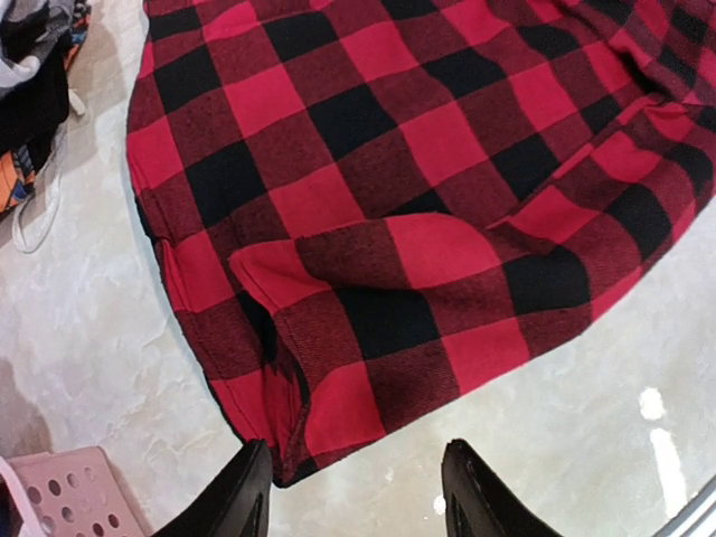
<question>Find the distance between the spot at pixel (392, 38) and the camera. Use millimeters. Number only.</question>
<answer>218</answer>
<question>what is distance between the spot at pixel (392, 38) and the spot at pixel (69, 318)
Use millimeters. Number only.</question>
<answer>275</answer>
<question>Need depth of the spot at pixel (562, 330) from the camera. Use millimeters. Number only.</question>
<answer>170</answer>
<question>What's the straight distance from the spot at pixel (99, 292) over to the spot at pixel (562, 330), in millimeters? Number only.</question>
<answer>262</answer>
<question>distance camera the spot at pixel (99, 292)
Use millimeters. Number only.</question>
<answer>197</answer>
<question>how far is it the spot at pixel (354, 83) to the spot at pixel (262, 131)
Use millimeters. Number only.</question>
<answer>62</answer>
<question>The spot at pixel (553, 327) — depth, in millimeters? Number only.</question>
<answer>170</answer>
<question>Can you tell how far the spot at pixel (69, 318) is from the camera, in millimeters? Number only.</question>
<answer>194</answer>
